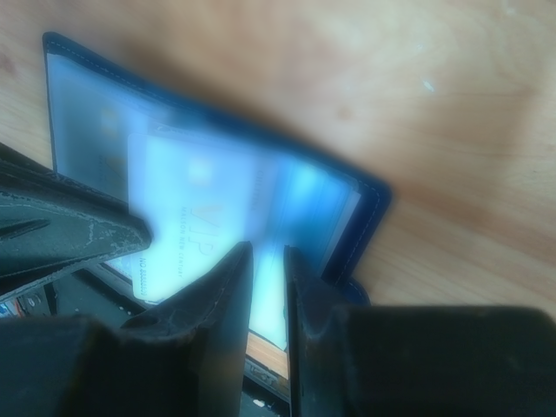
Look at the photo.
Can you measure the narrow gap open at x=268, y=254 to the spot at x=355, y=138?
5.9 cm
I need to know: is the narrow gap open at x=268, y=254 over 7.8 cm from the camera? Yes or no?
Yes
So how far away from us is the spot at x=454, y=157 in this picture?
11.1 cm
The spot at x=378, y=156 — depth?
12.4 cm
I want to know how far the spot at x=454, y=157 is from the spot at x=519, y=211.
2.4 cm
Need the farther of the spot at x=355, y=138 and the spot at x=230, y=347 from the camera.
The spot at x=355, y=138
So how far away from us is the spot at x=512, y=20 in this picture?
9.1 cm
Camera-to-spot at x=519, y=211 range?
10.8 cm
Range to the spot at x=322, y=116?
12.8 cm
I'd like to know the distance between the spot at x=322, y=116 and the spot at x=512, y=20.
5.9 cm
